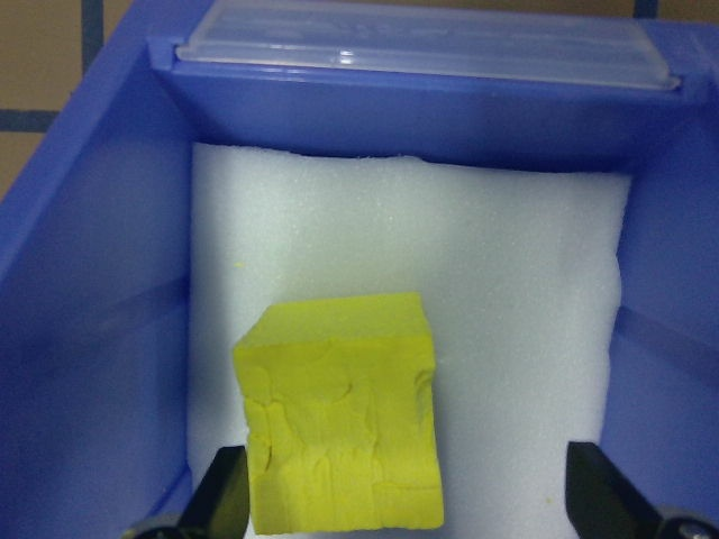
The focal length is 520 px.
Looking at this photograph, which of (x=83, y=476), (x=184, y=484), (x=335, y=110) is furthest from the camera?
(x=184, y=484)

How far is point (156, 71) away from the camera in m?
0.171

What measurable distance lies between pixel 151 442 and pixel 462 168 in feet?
0.508

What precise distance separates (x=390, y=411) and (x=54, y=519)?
3.73 inches

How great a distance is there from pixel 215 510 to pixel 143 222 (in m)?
0.100

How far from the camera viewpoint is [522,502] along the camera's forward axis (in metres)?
0.218

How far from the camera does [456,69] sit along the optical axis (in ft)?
0.557

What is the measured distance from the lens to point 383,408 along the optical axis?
156 millimetres

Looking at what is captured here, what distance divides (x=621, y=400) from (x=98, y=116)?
205 mm

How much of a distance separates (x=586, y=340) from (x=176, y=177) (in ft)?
0.563

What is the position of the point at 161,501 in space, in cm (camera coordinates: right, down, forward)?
(-7.7, 8.8, 19.8)

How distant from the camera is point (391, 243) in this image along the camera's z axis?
0.206 metres

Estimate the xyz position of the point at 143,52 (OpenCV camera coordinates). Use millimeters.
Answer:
(-71, -70, 166)

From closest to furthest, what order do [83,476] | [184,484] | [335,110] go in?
[83,476] < [335,110] < [184,484]

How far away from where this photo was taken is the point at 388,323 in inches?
6.54

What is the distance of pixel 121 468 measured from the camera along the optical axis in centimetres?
16.9

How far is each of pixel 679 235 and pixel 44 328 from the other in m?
0.194

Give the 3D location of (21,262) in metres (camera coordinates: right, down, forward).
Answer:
(-0.079, -0.002, 0.119)

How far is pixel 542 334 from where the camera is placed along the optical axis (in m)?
0.208

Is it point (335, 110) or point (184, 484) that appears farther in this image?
point (184, 484)

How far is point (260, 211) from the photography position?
20.6 cm

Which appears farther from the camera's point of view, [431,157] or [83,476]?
[431,157]

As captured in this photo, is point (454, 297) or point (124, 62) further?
point (454, 297)
